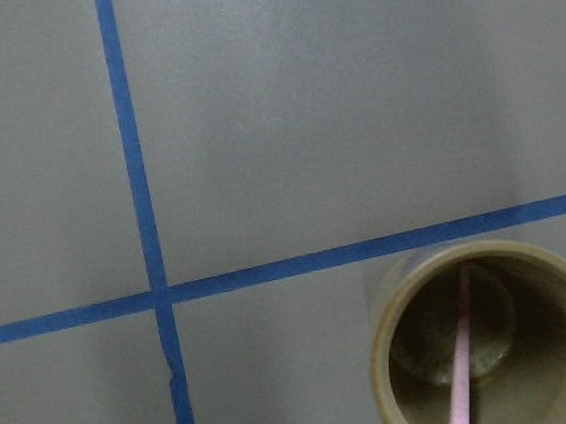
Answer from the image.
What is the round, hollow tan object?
A cup
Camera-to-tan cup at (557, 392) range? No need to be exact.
225 mm
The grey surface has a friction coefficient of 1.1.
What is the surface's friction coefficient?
1.1
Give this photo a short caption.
Cup with a pink stick beside blue lines
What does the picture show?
A tan cup holding a pink stick sits on a grey surface marked with crossing blue lines.
